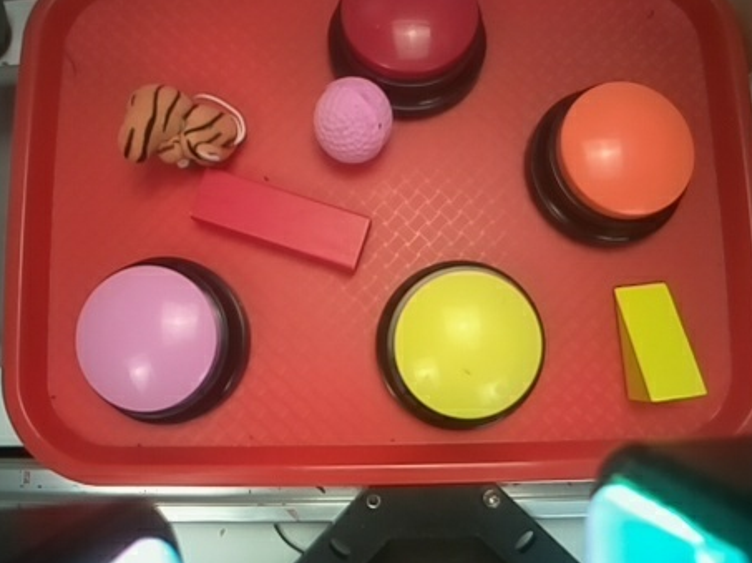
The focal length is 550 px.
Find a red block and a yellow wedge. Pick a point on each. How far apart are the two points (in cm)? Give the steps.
Red block: at (281, 221), depth ~ 28.9 cm
Yellow wedge: at (658, 344), depth ~ 28.9 cm
Gap in the image plane ~ 21.1 cm
Depth gap = 28.9 - 28.9 = 0.0 cm
Straight-line distance = sqrt(gap in the image plane**2 + depth gap**2) = sqrt(21.1**2 + 0.0**2) = 21.1 cm
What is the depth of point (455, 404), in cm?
26.6
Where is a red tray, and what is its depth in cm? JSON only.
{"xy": [53, 180], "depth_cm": 30.0}
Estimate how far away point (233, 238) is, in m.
0.299
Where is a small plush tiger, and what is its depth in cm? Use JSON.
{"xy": [180, 128], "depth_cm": 27.6}
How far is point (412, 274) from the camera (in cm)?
29.1
